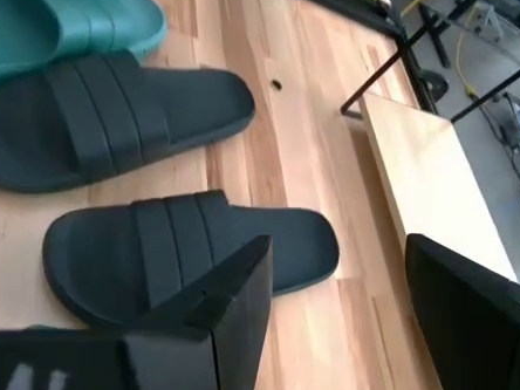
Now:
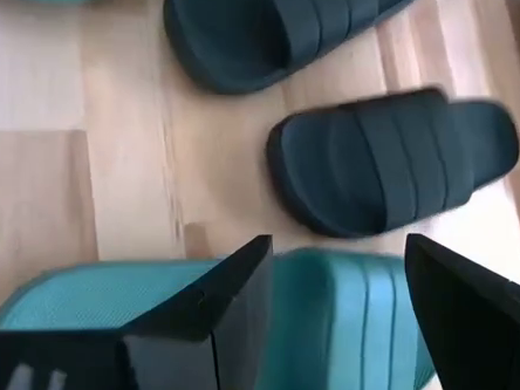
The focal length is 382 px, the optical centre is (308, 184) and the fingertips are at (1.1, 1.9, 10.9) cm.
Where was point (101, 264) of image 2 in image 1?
out of view
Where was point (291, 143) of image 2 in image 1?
[66, 232]
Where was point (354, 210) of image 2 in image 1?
[131, 297]
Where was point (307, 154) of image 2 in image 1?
[82, 243]
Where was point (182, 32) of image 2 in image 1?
out of view
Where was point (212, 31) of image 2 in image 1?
[10, 140]
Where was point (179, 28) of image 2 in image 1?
out of view
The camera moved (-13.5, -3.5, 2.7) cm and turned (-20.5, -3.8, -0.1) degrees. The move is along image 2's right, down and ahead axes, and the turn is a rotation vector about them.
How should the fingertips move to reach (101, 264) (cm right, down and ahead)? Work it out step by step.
In image 1: out of view, so can't triangulate
Estimated depth ~ 17.0 cm
Right of the camera = (x - centre x) * depth / focal length = (101 - 308) * 17.0 / 382 = -9.2 cm
Down from the camera = (y - centre y) * depth / focal length = (264 - 184) * 17.0 / 382 = 3.6 cm
Offset = (right, down, depth) - fingertips = (-9.2, 3.6, 17.0) - (1.1, 1.9, 10.9) = (-10.3, 1.7, 6.1) cm
Between the fingers? no
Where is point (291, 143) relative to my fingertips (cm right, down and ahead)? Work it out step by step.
In image 1: (66, 232)
Lens distortion: small
Without the rotation = (66, 232) rotated by (20.5, 3.8, 0.1) degrees = (96, 94)
Disparity in x = 96 - 291 = -195 px
Pixels from centre = 96 - 308 = -212 px
Depth = (focal length * move right - pixels from centre * move ahead) / disparity = (382 * (-13.5) - (-212) * 2.7) / (-195) = (-5157 - (-572.4)) / (-195) = -4584.6 / (-195) = 23.5 cm
Right of the camera = (x - centre x) * depth / focal length = (291 - 308) * 23.5 / 382 = -1.0 cm
Down from the camera = (y - centre y) * depth / focal length = (143 - 184) * 23.5 / 382 = -2.5 cm
Offset = (right, down, depth) - fingertips = (-1.0, -2.5, 23.5) - (1.1, 1.9, 10.9) = (-2.1, -4.4, 12.6) cm
Between the fingers? no
